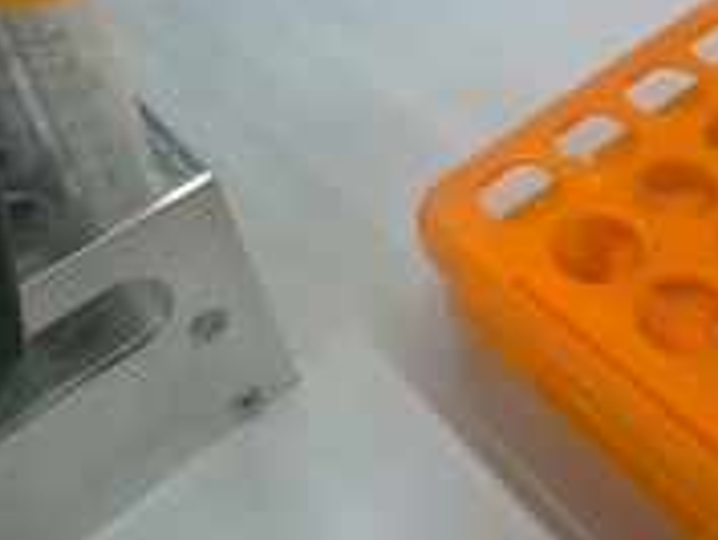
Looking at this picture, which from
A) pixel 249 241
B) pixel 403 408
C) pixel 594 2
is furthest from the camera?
pixel 594 2

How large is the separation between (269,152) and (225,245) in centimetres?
10.6

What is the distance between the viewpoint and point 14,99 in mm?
203

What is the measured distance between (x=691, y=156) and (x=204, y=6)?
0.232 meters

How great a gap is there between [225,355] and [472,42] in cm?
15.6

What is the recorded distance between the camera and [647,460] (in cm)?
16.5

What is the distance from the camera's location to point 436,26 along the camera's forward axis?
0.314 metres

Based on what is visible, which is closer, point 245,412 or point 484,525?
point 484,525

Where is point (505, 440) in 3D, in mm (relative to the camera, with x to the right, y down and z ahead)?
(34, 39, 206)

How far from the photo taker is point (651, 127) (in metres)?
0.191

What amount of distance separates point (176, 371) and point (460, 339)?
0.234ft

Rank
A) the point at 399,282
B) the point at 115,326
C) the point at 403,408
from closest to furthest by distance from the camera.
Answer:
1. the point at 115,326
2. the point at 403,408
3. the point at 399,282

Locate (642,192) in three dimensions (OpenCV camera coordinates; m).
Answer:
(0.060, -0.016, 0.183)

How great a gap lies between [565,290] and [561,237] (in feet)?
0.048

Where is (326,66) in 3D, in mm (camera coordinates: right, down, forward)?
(-11, -73, 311)

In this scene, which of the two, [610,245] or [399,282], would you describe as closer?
[610,245]

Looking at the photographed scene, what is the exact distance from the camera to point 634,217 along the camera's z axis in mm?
176

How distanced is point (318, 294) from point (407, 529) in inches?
2.84

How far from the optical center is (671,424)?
0.149 meters

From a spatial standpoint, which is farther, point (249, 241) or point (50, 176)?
point (249, 241)

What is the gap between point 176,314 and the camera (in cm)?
18.9

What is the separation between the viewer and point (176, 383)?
20.1 cm

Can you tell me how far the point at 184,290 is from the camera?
0.186m
